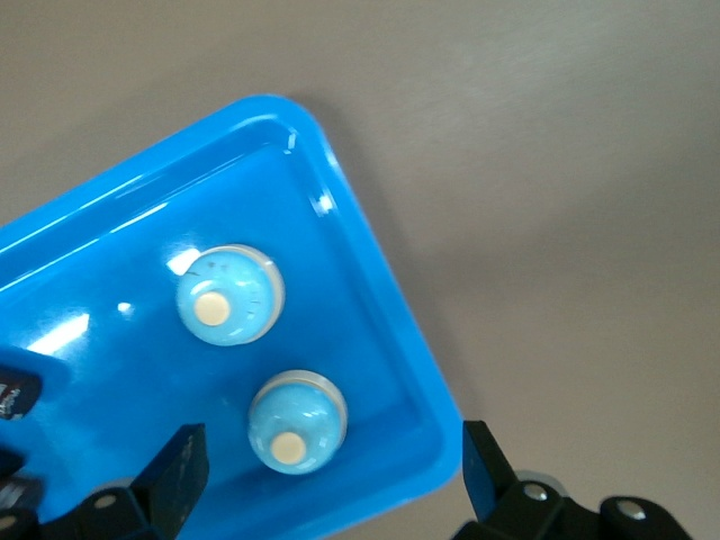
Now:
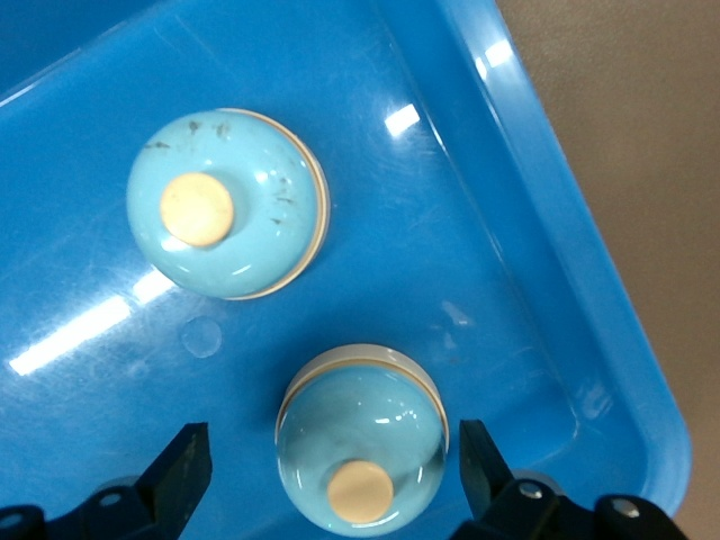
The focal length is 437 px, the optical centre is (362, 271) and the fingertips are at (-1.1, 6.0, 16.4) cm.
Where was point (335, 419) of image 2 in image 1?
[279, 410]
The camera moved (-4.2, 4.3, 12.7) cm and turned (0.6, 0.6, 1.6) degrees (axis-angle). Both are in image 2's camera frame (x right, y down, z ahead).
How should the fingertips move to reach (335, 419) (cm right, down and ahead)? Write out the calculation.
Same point in image 1: (279, 410)
Lens distortion: small
With the camera's turn undone = (279, 410) rotated by (-0.6, -0.6, -1.6) degrees = (278, 418)
Parallax in x = 278 - 335 = -57 px
Pixels from centre = 278 - 362 = -84 px
Depth = (focal length * move right - pixels from centre * move ahead) / parallax = (437 * (-4.2) - (-84) * 12.7) / (-57) = (-1835.4 - (-1066.8)) / (-57) = -768.6 / (-57) = 13.5 cm
Right of the camera = (x - centre x) * depth / focal length = (335 - 362) * 13.5 / 437 = -0.8 cm
Down from the camera = (y - centre y) * depth / focal length = (419 - 271) * 13.5 / 437 = 4.6 cm
Offset = (right, down, depth) - fingertips = (-0.8, 4.6, 13.5) - (-1.1, 6.0, 16.4) = (0.3, -1.4, -2.9) cm
Between the fingers? maybe
